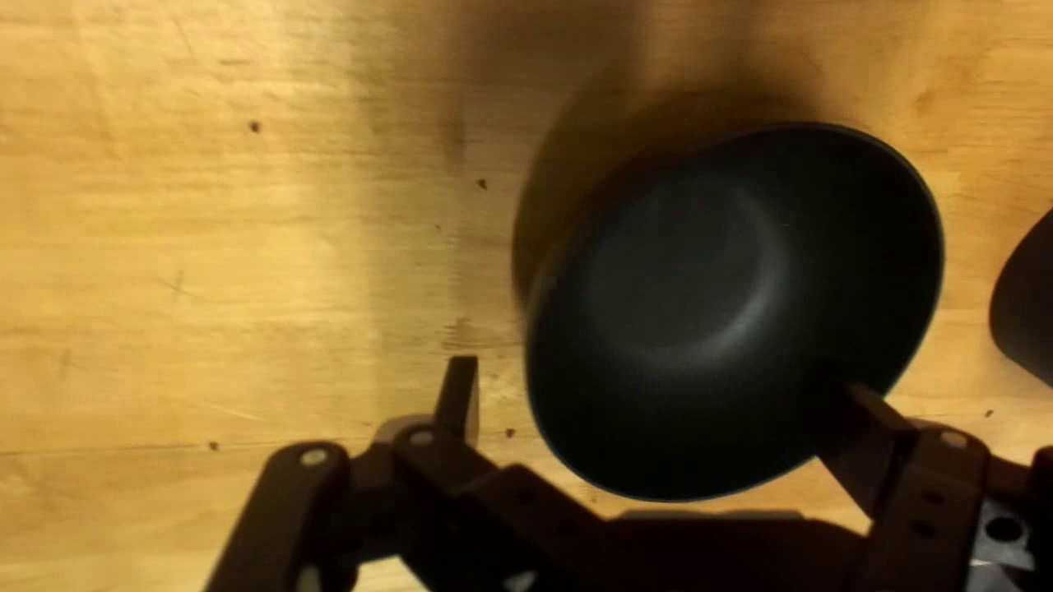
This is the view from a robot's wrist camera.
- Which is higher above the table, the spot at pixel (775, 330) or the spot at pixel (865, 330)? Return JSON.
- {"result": "spot at pixel (865, 330)"}
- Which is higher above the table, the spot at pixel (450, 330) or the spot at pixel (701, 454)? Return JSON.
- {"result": "spot at pixel (701, 454)"}
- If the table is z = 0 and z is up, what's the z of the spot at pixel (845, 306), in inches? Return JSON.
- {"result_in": 1.3}
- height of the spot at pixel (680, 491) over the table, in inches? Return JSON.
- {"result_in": 2.7}
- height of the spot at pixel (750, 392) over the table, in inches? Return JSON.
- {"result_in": 1.1}
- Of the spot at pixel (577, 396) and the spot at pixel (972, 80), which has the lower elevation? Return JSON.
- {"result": "spot at pixel (972, 80)"}
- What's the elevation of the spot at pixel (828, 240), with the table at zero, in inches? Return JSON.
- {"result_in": 0.9}
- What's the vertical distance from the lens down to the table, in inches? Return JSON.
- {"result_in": 10.0}
